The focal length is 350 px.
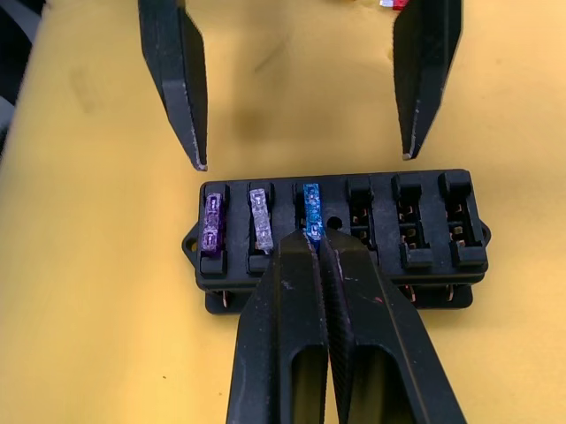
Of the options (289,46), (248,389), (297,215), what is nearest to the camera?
(248,389)

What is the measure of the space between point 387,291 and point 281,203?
0.05 meters

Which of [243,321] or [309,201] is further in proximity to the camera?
[309,201]

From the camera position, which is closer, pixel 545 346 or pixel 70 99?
pixel 545 346

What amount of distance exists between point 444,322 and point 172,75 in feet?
0.41

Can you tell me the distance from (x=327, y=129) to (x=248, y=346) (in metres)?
0.11

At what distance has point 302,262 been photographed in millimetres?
76

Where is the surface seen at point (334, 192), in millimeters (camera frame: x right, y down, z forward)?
(17, -6, 113)

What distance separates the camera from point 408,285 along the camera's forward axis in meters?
0.11

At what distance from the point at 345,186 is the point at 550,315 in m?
0.08

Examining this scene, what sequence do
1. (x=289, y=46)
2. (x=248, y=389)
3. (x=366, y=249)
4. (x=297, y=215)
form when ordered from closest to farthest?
(x=248, y=389)
(x=366, y=249)
(x=297, y=215)
(x=289, y=46)

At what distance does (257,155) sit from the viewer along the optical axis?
0.490ft

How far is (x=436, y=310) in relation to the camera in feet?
0.41

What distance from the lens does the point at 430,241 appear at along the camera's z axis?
105mm

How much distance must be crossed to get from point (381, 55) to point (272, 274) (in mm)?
132

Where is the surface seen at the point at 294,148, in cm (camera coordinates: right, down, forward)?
(0.5, -2.7, 14.9)

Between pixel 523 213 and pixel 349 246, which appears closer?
pixel 349 246

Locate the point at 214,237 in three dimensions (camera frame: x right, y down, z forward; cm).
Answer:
(-2.1, 0.8, 10.7)

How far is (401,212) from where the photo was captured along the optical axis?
0.11 m

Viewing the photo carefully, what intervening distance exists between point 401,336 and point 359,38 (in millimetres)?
151

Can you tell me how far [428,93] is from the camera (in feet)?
0.36

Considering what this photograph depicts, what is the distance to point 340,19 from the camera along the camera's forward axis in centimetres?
17.2

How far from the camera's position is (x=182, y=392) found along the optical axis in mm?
120
